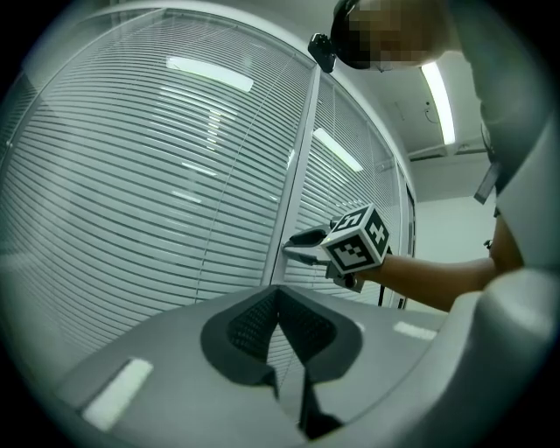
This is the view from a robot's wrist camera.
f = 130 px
Of the surface at <346, 239> and the bar at pixel <293, 176>, which lies nearer to the camera?
Answer: surface at <346, 239>
Which is nearer to us in this shot, the surface at <354, 267> or the surface at <239, 239>?
Answer: surface at <354, 267>
What distance separates the surface at <325, 117> from the camera, in mm? Roughly is fine. Digits only.
Answer: 486
For the surface at <217, 209> and the surface at <372, 133>, which is farther from the camera?
Answer: surface at <372, 133>
Give me the depth of the surface at <219, 290>. I need it in mm. Roughly is fine. Digits only.
Answer: 263
